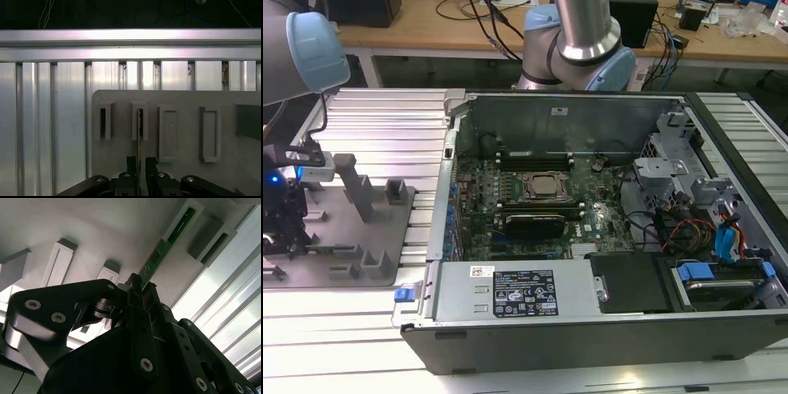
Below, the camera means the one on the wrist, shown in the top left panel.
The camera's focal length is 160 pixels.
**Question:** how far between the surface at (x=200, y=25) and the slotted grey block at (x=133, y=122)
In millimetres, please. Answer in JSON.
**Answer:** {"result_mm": 1086}

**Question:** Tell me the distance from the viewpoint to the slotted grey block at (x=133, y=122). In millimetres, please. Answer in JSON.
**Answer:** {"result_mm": 159}

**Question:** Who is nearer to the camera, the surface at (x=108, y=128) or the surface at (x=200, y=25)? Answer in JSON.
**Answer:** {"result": "surface at (x=108, y=128)"}

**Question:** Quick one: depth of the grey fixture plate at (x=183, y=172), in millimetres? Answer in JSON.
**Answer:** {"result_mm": 178}

